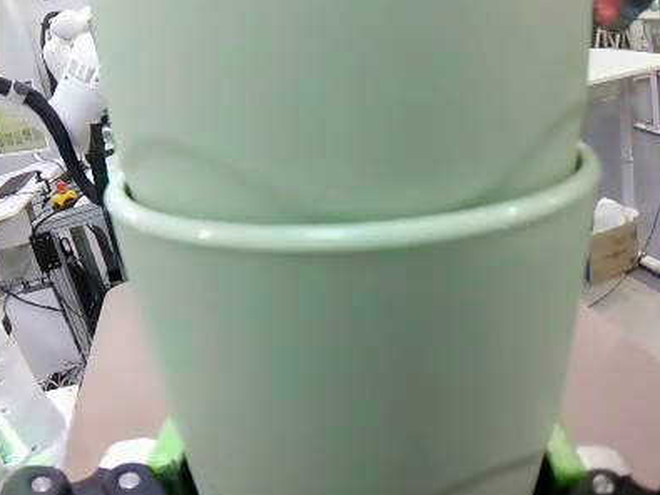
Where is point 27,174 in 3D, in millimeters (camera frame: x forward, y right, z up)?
(2833, -1568, 360)

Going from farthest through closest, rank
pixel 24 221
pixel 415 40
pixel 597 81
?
pixel 24 221
pixel 597 81
pixel 415 40

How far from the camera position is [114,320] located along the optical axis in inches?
34.98

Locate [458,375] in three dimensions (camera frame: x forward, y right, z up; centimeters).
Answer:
(7.8, 1.7, -1.7)

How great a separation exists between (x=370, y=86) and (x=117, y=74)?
1.35 inches

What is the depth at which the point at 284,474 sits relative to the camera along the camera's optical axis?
3.40 inches

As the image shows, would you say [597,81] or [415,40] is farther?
[597,81]

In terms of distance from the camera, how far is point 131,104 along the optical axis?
7.3 centimetres

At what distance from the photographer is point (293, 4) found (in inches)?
2.32

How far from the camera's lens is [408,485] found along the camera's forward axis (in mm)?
85

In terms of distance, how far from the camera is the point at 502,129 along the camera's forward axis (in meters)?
0.068

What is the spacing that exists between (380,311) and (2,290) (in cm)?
269.6

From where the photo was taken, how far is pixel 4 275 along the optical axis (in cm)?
240.4

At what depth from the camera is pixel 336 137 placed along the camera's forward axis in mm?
65

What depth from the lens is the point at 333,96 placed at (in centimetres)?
6.3

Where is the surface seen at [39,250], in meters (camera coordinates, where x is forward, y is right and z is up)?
(2.277, -1.193, -0.022)

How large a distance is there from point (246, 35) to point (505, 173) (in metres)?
0.035

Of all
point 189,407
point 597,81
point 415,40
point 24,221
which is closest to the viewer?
point 415,40

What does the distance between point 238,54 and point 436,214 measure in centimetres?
3.1

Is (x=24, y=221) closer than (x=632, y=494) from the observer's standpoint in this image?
No

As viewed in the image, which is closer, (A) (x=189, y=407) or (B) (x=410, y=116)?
(B) (x=410, y=116)

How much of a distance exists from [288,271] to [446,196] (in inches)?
0.85
